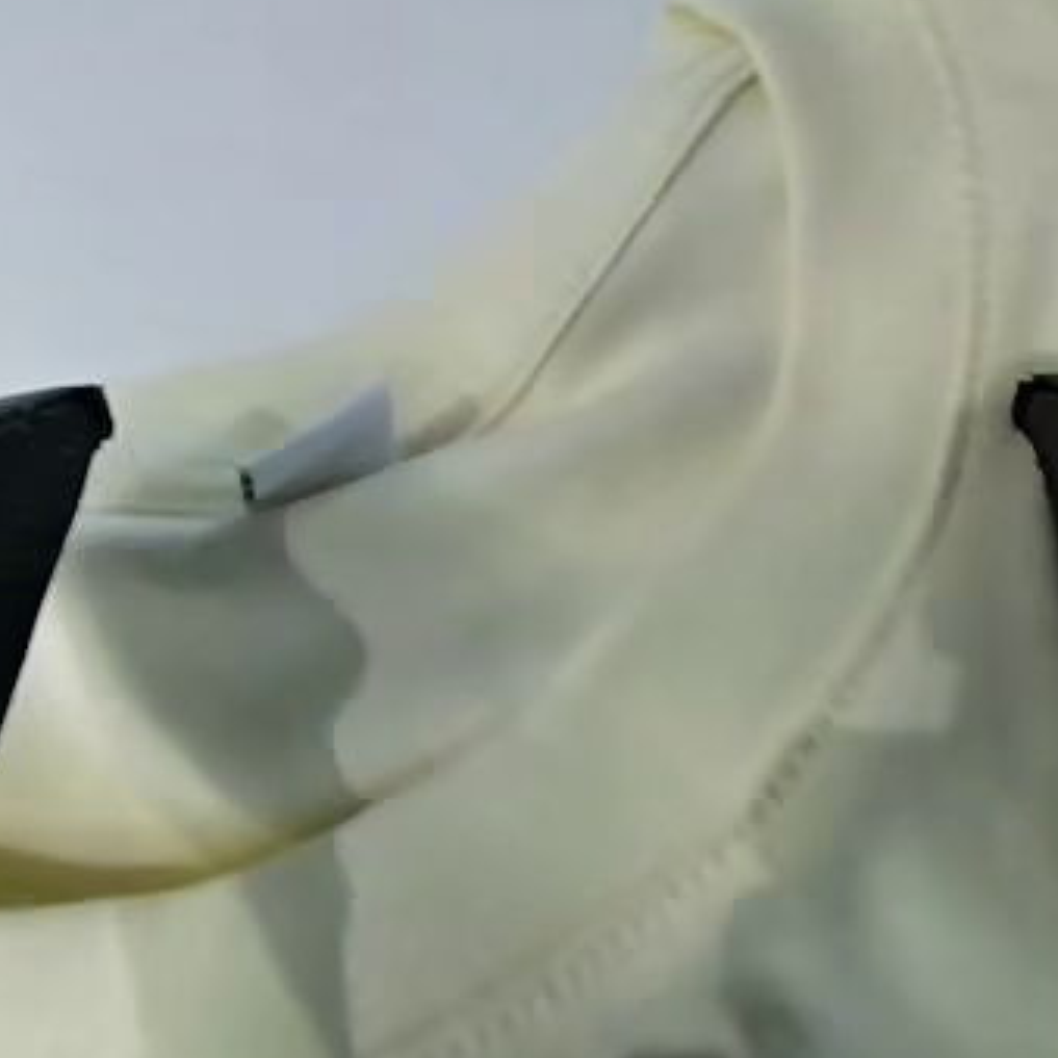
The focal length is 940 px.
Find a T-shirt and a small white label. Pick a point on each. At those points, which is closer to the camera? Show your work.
T-shirt: pixel (644, 741), depth ≈ 8.8 cm
Small white label: pixel (354, 441), depth ≈ 11.0 cm
Comparison: 8.8 < 11.0
Answer: T-shirt
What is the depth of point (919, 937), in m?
0.079
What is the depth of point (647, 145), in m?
0.115
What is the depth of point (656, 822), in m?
0.084
